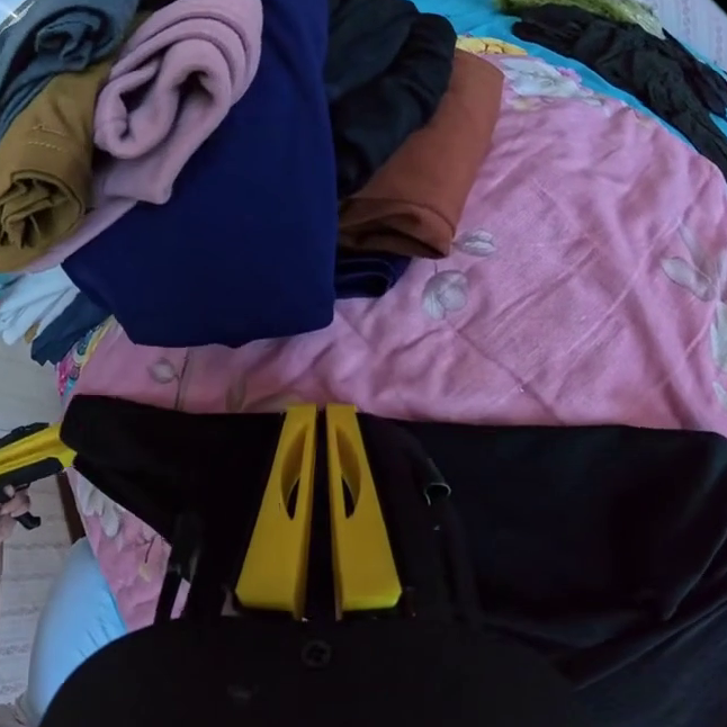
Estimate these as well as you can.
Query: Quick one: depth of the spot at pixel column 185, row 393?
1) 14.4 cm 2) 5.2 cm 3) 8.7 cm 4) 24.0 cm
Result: 4)
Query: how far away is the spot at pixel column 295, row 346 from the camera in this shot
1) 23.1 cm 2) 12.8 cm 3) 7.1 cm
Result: 1)
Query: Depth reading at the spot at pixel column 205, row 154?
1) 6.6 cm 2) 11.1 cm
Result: 2)
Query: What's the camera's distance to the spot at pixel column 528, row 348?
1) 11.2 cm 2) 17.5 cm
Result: 2)
